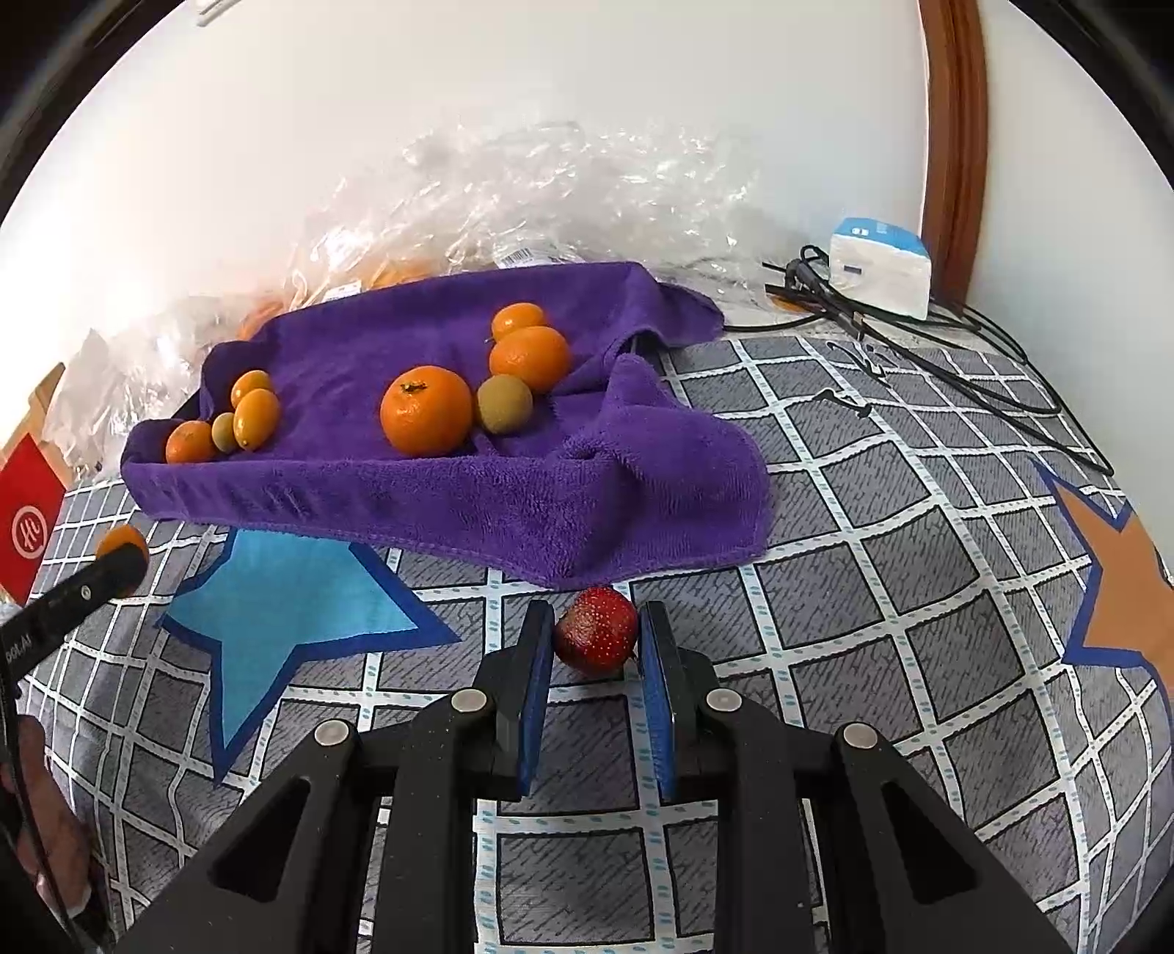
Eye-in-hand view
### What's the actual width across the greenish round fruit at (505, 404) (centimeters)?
about 2.5 cm

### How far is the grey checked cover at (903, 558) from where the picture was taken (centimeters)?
about 13.3 cm

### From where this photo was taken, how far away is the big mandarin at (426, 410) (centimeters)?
about 17.3 cm

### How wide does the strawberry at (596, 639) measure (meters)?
about 0.021 m

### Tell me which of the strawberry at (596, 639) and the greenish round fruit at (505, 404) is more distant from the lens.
the greenish round fruit

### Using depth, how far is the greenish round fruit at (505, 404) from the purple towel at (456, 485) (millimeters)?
about 60 mm

